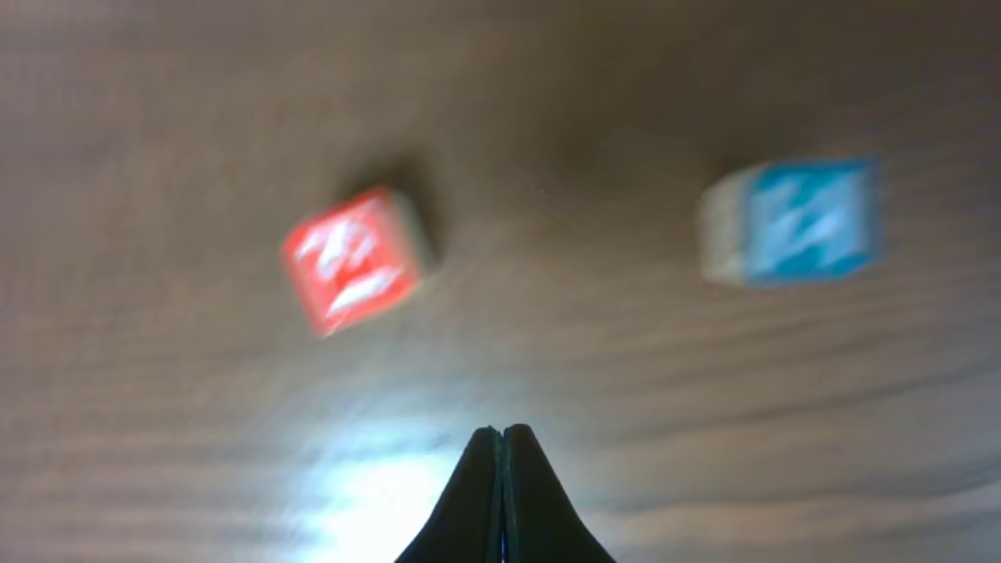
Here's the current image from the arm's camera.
the block at <790, 210> grip opening (inches) = 1.3
the block at <790, 210> span (inches) = 2.2
